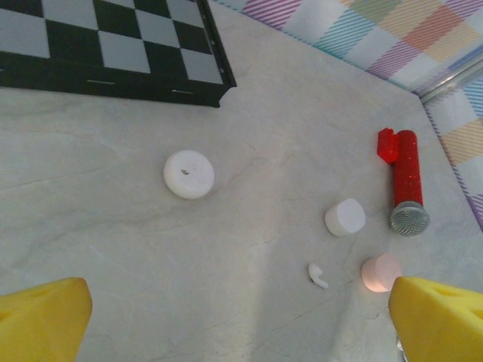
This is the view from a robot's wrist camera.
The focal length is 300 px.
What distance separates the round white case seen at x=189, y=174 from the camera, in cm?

27.3 centimetres

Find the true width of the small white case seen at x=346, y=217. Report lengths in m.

0.040 metres

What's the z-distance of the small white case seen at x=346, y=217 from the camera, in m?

0.362 metres

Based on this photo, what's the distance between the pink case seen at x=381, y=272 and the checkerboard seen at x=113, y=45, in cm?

37.8 centimetres

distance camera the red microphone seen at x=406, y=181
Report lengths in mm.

475 millimetres

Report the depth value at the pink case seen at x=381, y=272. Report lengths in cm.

35.5 centimetres

